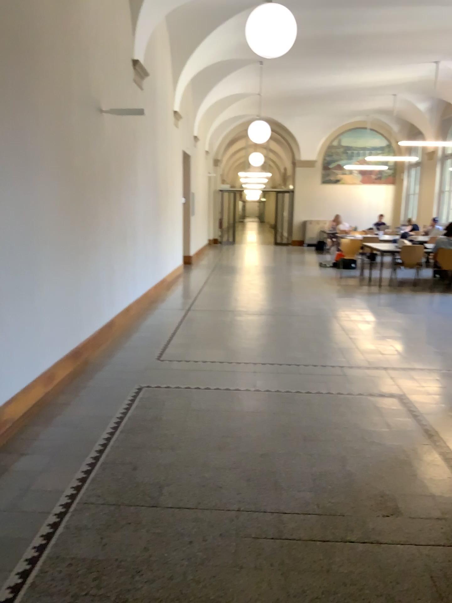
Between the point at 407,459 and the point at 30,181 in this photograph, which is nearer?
the point at 407,459

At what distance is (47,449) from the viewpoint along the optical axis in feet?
9.91

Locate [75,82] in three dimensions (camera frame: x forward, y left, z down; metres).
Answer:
(4.32, 1.27, -1.81)

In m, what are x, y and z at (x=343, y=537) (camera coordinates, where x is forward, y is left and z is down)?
(2.30, -0.54, 1.09)

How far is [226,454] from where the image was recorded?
3.02 m

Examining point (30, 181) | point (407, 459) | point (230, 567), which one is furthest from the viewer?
point (30, 181)

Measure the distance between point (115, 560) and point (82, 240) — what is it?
3050 millimetres

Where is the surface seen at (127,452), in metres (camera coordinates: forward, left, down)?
(3.02, 0.58, 0.94)

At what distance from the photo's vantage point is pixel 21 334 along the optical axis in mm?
3357

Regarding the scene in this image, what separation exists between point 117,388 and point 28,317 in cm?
95

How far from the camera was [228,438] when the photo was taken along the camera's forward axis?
3234 mm

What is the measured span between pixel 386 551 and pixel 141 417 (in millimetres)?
1864

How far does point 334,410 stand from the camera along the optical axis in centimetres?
372

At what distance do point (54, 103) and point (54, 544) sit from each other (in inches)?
121

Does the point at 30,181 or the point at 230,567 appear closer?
the point at 230,567

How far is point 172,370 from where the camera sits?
4.53 m

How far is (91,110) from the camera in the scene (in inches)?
186

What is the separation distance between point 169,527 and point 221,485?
432mm

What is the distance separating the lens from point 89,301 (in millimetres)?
4848

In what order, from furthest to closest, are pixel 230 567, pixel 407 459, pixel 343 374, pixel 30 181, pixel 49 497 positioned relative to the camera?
1. pixel 343 374
2. pixel 30 181
3. pixel 407 459
4. pixel 49 497
5. pixel 230 567

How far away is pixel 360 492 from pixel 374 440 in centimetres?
65

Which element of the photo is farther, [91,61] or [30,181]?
[91,61]

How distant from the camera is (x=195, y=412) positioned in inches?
143
